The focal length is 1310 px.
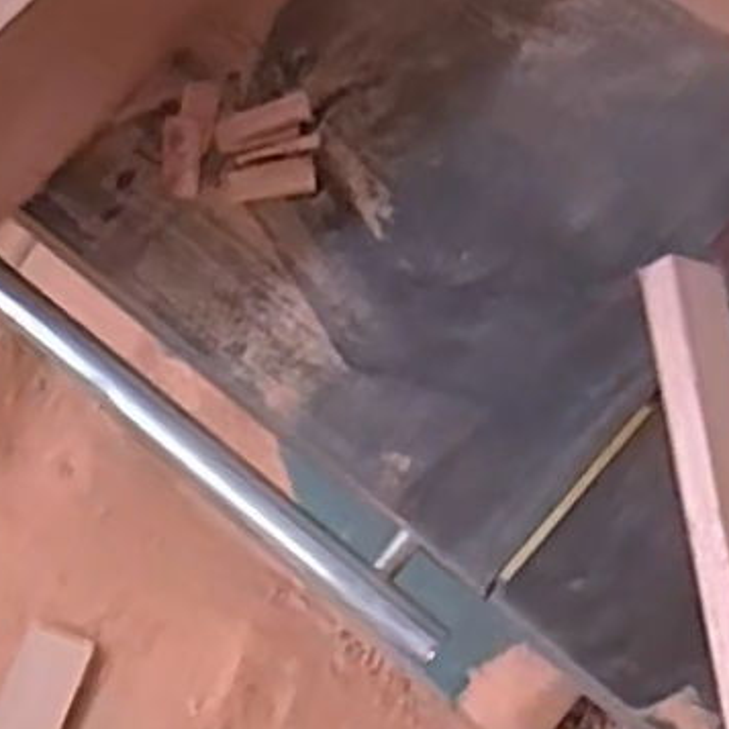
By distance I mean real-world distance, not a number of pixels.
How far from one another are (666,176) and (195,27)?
26.6 cm

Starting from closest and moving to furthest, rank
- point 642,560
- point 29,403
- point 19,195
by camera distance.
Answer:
1. point 642,560
2. point 19,195
3. point 29,403

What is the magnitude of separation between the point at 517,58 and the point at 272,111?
13.5 centimetres

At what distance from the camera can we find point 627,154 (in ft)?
2.254

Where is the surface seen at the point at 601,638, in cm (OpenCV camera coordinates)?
(10.9, 12.6, 59.8)

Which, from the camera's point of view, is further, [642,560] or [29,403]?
[29,403]

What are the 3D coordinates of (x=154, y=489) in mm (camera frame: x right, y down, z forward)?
(-236, 140, 1466)

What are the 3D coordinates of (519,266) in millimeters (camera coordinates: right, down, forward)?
(79, -50, 670)

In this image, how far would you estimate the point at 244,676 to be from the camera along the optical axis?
140.0cm

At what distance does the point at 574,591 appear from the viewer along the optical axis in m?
0.607

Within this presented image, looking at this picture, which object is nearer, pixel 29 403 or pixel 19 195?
pixel 19 195

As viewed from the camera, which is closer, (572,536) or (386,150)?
(572,536)

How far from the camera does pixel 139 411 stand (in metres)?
0.655

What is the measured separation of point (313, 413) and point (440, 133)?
16.9 centimetres

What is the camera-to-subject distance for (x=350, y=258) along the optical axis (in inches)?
26.28

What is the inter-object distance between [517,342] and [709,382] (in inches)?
4.25

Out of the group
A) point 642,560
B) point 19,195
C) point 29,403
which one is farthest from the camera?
point 29,403

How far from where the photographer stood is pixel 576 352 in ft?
2.138

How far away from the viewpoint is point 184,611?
4.648ft

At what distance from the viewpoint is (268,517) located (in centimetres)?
63.2

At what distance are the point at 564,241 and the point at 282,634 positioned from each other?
828 mm

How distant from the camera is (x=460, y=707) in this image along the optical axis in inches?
53.95

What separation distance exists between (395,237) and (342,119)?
0.072m
